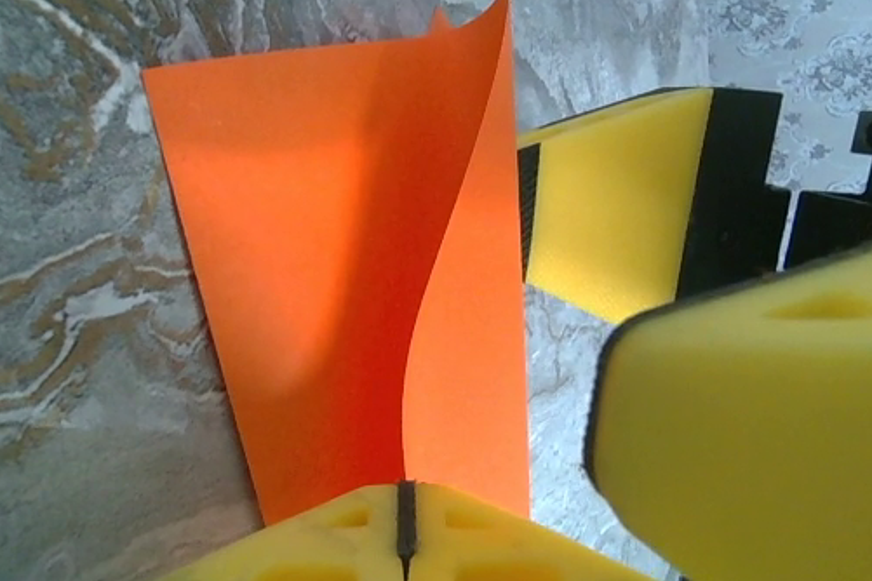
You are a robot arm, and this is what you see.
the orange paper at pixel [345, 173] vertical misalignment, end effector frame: up: 4.0 cm
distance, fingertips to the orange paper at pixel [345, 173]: 5.2 cm
